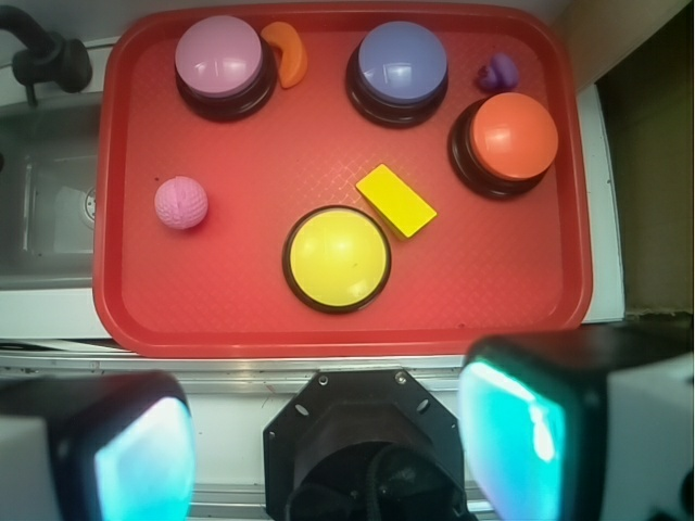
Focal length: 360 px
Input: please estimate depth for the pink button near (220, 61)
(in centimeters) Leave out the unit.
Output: 28.9
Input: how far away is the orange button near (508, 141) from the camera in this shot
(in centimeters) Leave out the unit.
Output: 29.0
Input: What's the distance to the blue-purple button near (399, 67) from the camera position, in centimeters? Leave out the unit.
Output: 29.2
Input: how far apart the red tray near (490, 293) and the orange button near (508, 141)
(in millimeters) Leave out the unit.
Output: 130
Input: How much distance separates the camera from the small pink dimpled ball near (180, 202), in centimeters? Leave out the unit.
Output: 28.6
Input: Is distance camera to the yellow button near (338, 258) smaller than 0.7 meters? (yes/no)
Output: yes
